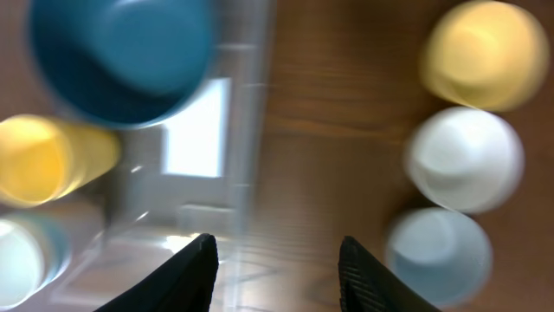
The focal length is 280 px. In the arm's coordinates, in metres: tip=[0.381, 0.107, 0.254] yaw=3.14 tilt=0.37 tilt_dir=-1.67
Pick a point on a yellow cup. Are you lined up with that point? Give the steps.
Yellow cup: at (70, 161)
Spot straight below the gripper: (267, 170)
Error right in the picture ≈ -0.176 m
Error up in the picture ≈ 0.020 m
Picture right, in the arm's axes = (cos(yaw), sin(yaw)) = (cos(3.14), sin(3.14)) = (-1.000, 0.002)
Picture up, in the arm's axes = (-sin(yaw), cos(yaw)) = (-0.002, -1.000)
Move = error right · picture right + error up · picture up = -0.176 · (-1.000, 0.002) + 0.020 · (-0.002, -1.000) = (0.176, -0.020) m
New position = tip + move = (0.381, 0.107) + (0.176, -0.020) = (0.557, 0.087) m
Length of the move = √(0.176² + (-0.020)²) = 0.177 m
Lined up (within 0.02 m)? 0.177 ≥ 0.02, so no
